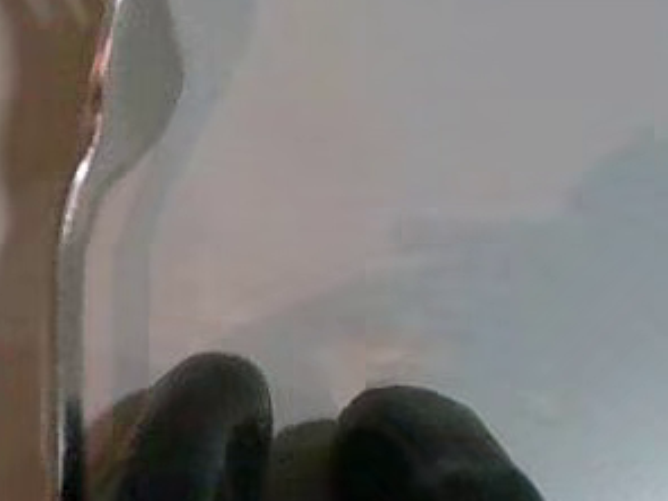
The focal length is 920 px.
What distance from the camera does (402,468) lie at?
0.082 meters

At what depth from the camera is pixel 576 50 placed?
0.143 meters

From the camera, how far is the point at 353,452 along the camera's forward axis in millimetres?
96

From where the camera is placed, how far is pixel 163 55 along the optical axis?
133mm

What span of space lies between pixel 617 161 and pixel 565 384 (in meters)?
0.035

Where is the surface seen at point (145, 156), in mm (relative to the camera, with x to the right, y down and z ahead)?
(-26, -13, 126)

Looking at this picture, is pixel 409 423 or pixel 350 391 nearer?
pixel 409 423

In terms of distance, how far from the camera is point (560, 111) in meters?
0.138

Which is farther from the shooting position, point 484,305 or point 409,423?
point 484,305

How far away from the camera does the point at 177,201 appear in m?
0.124

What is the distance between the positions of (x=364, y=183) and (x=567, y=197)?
28 mm

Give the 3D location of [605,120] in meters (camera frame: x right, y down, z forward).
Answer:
(0.038, -0.018, 0.138)

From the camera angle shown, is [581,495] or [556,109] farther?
[556,109]

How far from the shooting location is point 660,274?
127 mm

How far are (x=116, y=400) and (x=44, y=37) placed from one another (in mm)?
56

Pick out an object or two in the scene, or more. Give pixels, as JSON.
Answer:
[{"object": "silver fork", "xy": [91, 102]}]

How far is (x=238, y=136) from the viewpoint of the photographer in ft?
0.426

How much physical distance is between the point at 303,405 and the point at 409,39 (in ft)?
0.193
